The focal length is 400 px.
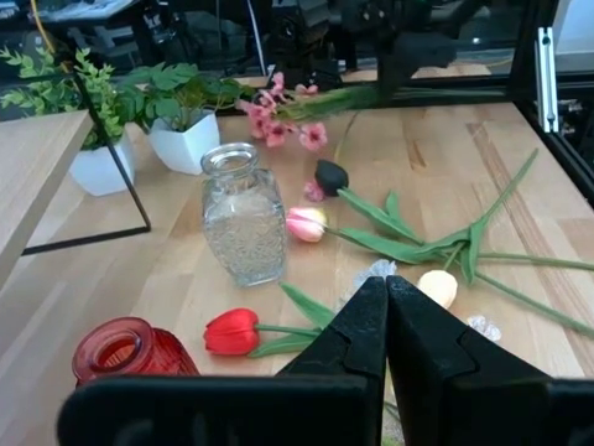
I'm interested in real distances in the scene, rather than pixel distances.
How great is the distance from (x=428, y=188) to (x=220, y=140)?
331mm

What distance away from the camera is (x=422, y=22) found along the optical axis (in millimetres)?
471

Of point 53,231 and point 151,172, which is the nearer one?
point 53,231

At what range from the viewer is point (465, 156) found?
1.700 feet

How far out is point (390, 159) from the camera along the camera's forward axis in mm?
537

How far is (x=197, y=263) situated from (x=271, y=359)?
14.6cm

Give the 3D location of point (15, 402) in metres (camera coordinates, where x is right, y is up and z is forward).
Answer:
(-0.217, -0.139, 0.329)

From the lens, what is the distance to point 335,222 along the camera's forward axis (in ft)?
1.473

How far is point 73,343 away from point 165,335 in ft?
0.686

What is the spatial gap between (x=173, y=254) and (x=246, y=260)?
116mm

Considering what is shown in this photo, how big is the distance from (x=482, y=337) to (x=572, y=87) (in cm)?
72.5

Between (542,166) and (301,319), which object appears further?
(542,166)

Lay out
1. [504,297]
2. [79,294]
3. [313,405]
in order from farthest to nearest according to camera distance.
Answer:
[79,294] > [504,297] > [313,405]

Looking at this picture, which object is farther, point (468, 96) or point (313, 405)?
point (468, 96)

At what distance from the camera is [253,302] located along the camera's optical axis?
0.375m

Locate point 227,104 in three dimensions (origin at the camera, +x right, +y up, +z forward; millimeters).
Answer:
(-93, 160, 556)

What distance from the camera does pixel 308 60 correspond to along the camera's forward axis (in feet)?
2.044

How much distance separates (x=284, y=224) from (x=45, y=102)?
0.318 metres

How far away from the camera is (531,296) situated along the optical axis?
1.100ft

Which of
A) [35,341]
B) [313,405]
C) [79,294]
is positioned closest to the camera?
[313,405]

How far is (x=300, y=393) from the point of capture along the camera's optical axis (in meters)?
0.035

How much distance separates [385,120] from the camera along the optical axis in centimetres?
62.3

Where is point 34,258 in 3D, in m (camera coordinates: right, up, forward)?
(-0.287, -0.039, 0.465)
